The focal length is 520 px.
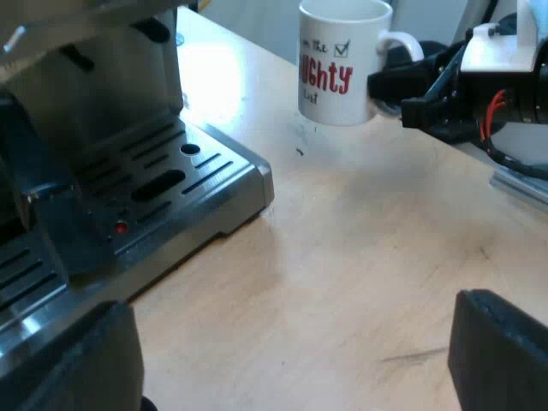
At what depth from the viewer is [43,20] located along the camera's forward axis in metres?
0.249

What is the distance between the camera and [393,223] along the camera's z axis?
21.57 inches

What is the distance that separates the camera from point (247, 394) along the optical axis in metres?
0.387

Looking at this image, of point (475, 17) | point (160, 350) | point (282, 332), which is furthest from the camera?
point (475, 17)

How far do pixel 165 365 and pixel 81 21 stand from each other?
0.246 metres

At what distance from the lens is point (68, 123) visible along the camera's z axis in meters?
0.436

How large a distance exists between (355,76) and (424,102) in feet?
0.308

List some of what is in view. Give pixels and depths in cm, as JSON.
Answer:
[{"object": "white mug", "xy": [342, 60], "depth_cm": 43.8}, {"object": "espresso machine", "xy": [94, 86], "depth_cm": 43.4}]

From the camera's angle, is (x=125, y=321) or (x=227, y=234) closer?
(x=125, y=321)

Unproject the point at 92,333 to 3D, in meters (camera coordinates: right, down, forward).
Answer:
(-0.035, 0.021, 0.097)

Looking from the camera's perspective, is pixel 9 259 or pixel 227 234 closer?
pixel 9 259

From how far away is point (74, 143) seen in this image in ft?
1.480

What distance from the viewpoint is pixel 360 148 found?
0.634 m

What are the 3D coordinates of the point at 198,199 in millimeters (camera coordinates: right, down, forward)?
(-71, -16, 445)

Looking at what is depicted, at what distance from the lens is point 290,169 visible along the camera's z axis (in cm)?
58.6

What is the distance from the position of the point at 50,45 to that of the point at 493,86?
0.287 m

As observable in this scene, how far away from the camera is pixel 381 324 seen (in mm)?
451

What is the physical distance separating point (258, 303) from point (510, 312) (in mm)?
355
